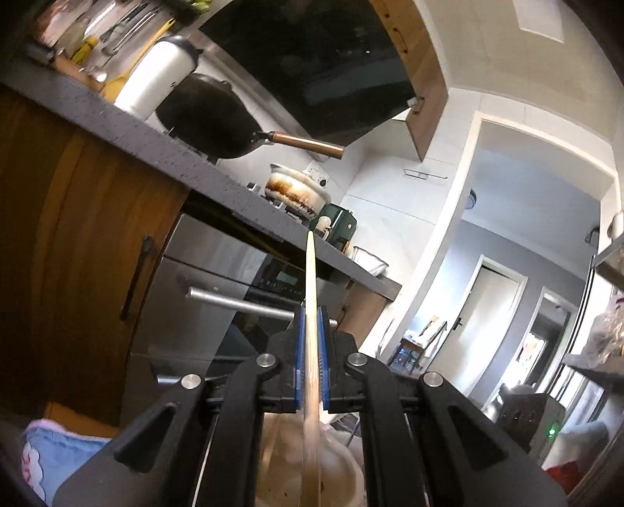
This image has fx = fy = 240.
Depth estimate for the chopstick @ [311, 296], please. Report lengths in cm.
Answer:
13.1 centimetres
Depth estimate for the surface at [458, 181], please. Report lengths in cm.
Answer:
107.7 centimetres
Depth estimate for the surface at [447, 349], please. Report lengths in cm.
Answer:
319.1 centimetres
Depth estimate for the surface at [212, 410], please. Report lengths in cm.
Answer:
6.1 centimetres
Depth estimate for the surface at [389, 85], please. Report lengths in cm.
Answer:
87.4 centimetres
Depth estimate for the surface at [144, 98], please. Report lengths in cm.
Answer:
21.5 centimetres
